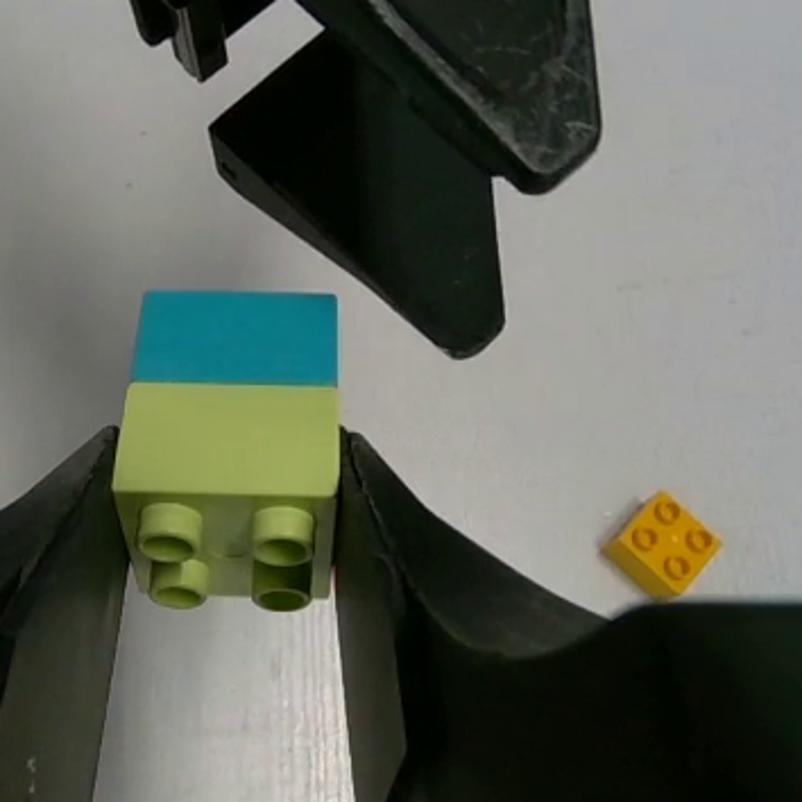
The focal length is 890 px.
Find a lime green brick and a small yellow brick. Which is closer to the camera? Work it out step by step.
Lime green brick: at (227, 470), depth ≈ 12.3 cm
Small yellow brick: at (664, 544), depth ≈ 35.8 cm
Compare the depths: 12.3 < 35.8
Answer: lime green brick
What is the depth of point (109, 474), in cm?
12.5
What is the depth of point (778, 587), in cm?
37.3
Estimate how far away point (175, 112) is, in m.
0.471
